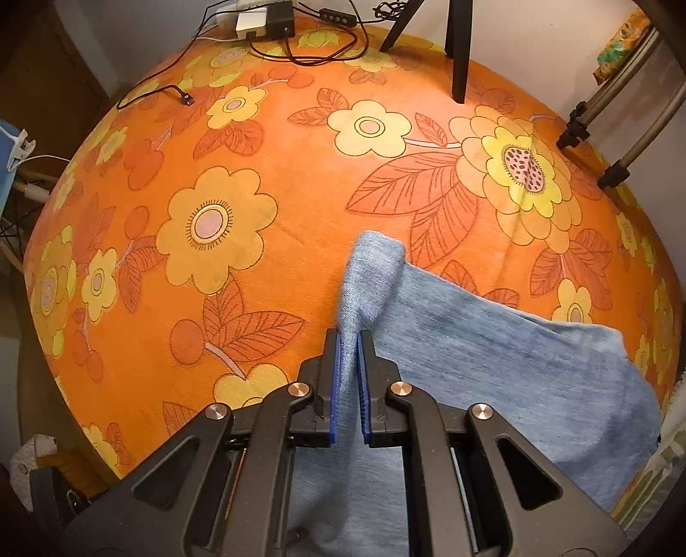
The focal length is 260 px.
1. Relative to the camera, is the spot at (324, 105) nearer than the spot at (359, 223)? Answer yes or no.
no
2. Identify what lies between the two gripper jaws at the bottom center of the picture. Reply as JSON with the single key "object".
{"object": "blue fabric"}
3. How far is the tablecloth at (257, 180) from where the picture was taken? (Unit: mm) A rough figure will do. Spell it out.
one hundred ninety-five millimetres
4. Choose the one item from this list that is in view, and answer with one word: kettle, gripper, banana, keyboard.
Gripper
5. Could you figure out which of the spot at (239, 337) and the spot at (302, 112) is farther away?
the spot at (302, 112)
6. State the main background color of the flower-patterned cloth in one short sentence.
The flower-patterned cloth is mainly orange.
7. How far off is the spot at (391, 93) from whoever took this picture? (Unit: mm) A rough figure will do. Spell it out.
two hundred twenty-three millimetres
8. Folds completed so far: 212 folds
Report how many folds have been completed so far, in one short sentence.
So far, 212 folds have been completed.
